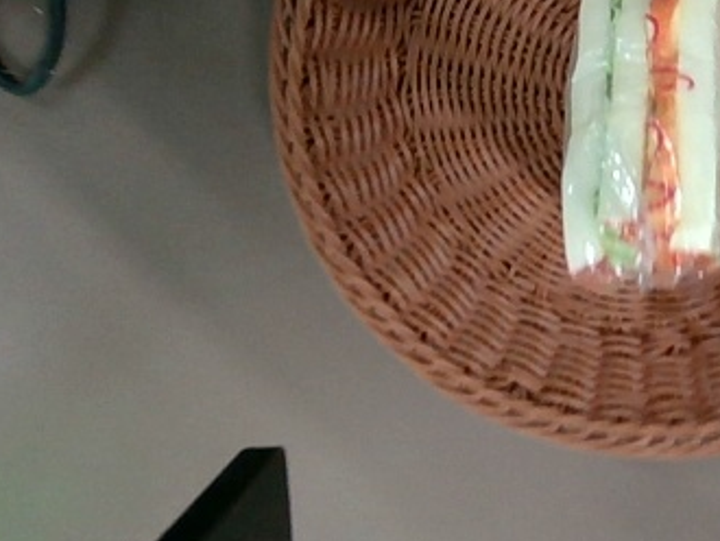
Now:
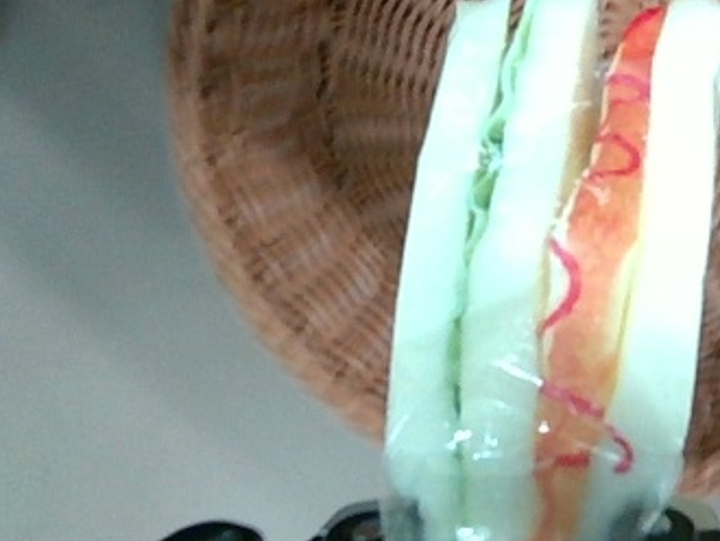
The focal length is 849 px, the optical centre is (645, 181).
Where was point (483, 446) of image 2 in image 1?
moved
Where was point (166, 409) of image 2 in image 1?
[257, 382]
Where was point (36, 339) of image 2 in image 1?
[140, 320]
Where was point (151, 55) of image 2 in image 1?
[247, 57]
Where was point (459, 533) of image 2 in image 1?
moved
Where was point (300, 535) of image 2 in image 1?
[378, 500]
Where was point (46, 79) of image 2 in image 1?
[154, 82]
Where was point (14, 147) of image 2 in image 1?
[124, 144]
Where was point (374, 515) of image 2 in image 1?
on the gripper
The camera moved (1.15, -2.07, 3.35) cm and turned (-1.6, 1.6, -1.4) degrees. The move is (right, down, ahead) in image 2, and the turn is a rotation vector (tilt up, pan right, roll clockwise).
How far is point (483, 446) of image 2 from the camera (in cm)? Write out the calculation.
In image 1: it moved, so can't triangulate
Depth by eye ≈ 10.6 cm
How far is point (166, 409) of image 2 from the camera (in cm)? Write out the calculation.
In image 1: (257, 382)
Lens distortion: small
Corrected for the turn = (257, 382) rotated by (1.6, -1.6, 1.4) degrees = (226, 350)
Shift in x = 226 − 166 = 60 px
Pixels from centre = 226 − 645 = -419 px
Depth = (focal length × move right − pixels from centre × move ahead) ÷ shift = (849 × 1.15 − (-419) × 3.35) ÷ 60 = (976.35 − (-1403.65)) ÷ 60 = 2380 ÷ 60 = 39.7 cm
